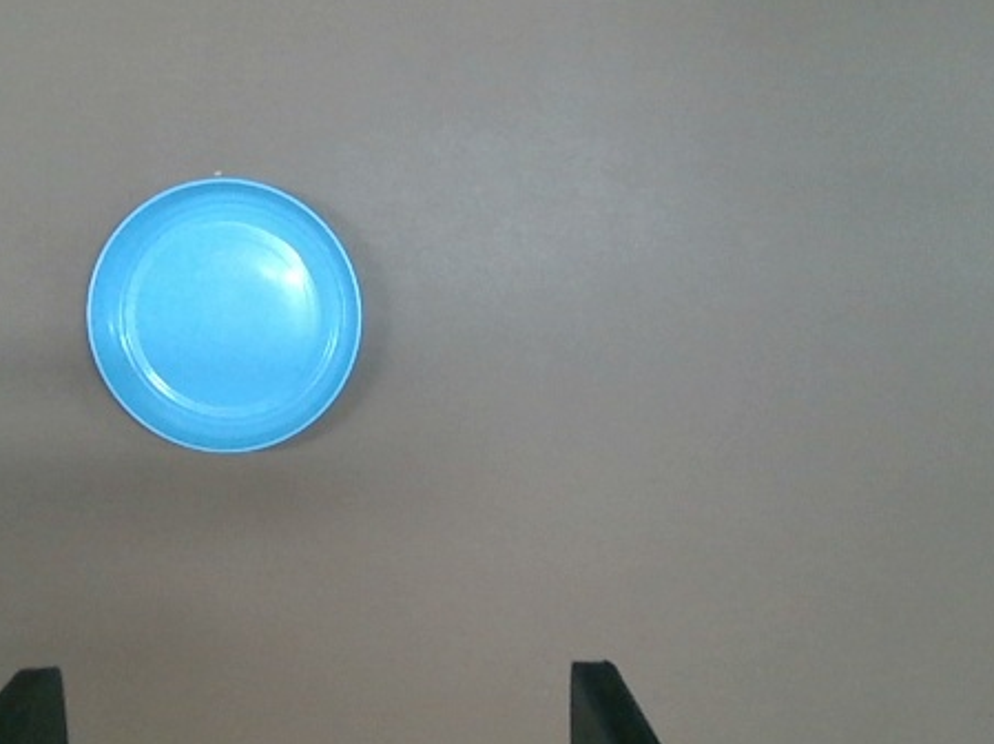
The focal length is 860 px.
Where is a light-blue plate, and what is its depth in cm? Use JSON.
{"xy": [224, 291], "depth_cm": 63.1}
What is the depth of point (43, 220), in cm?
63.1
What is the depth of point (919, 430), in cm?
65.5
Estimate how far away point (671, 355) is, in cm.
64.7
